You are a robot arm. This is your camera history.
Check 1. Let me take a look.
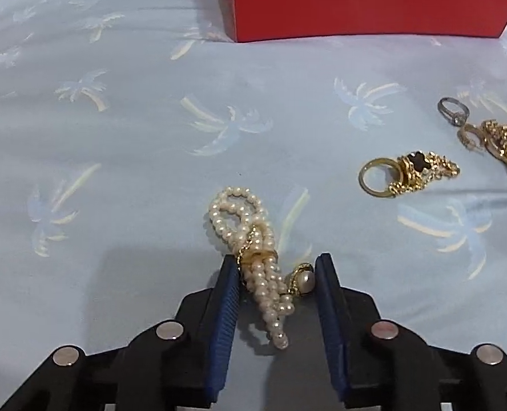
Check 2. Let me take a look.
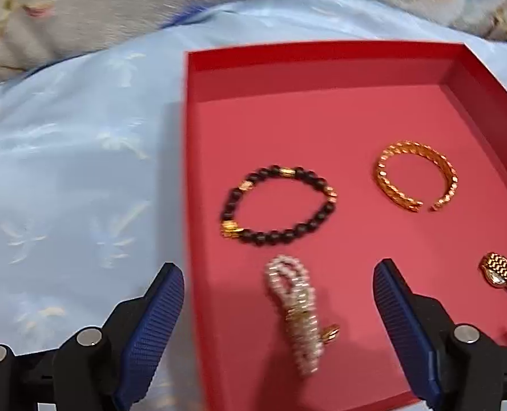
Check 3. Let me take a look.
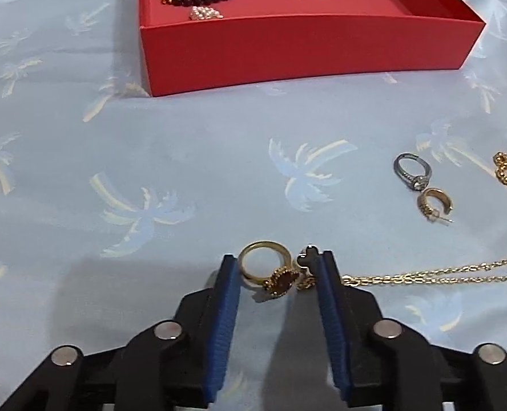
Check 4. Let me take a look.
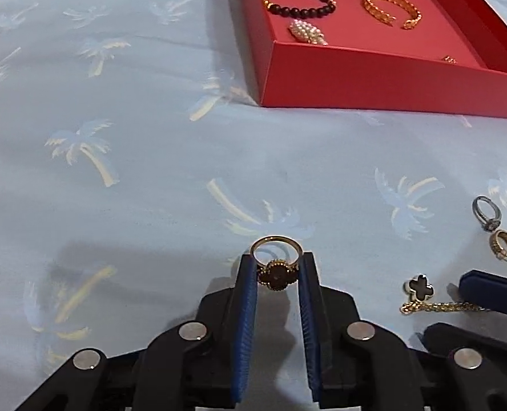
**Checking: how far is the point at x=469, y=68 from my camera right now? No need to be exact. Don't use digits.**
Eighteen centimetres

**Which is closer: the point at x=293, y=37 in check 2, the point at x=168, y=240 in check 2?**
The point at x=168, y=240 in check 2

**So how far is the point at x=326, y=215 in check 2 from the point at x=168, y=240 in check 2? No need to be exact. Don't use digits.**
Ten centimetres

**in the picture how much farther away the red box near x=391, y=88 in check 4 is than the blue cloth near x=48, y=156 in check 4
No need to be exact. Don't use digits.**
Four centimetres

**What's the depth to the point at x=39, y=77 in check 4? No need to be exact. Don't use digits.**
Nineteen centimetres

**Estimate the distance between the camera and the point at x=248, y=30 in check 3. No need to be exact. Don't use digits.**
Seventeen centimetres

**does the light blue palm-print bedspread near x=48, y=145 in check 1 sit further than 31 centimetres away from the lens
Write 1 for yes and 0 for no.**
0

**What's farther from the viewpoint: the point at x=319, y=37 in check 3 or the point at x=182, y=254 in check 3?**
The point at x=319, y=37 in check 3

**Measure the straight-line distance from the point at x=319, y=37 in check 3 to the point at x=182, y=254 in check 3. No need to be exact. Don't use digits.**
Fourteen centimetres

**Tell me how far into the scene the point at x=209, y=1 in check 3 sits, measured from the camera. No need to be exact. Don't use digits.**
Twenty-four centimetres

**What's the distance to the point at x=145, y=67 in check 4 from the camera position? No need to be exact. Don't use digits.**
Twenty-one centimetres

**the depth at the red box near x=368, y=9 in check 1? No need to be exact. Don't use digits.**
Twenty centimetres

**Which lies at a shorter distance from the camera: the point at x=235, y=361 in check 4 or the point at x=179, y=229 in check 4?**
The point at x=235, y=361 in check 4

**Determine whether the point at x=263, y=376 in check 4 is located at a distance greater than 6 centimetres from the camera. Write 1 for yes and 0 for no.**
1

